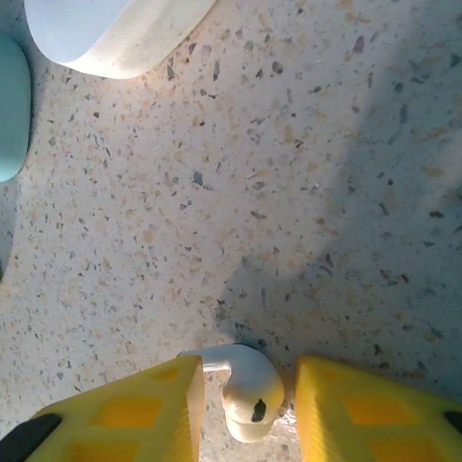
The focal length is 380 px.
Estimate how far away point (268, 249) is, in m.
0.095
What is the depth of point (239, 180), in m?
0.097
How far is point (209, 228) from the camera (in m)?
0.104
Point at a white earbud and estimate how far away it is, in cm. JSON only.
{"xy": [251, 398], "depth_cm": 8.9}
